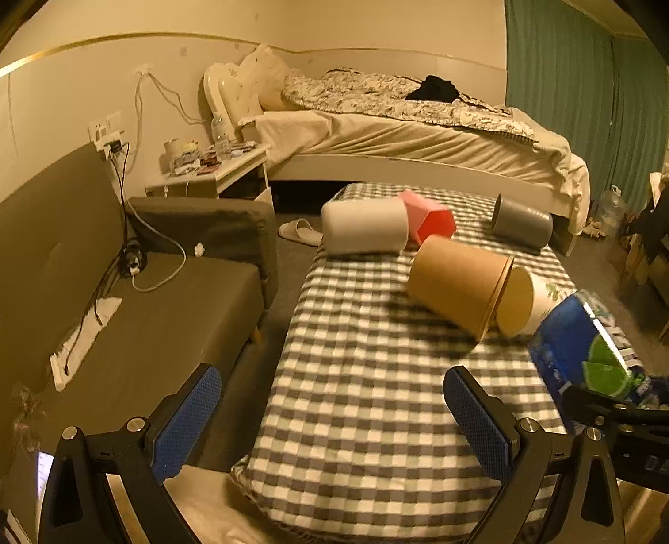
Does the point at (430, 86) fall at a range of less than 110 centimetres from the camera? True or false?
false
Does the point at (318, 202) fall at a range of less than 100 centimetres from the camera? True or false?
false
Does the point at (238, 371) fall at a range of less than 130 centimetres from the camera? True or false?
true
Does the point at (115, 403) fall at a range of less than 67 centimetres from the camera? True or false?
true
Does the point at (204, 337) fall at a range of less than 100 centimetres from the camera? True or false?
true
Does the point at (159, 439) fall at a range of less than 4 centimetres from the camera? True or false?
false
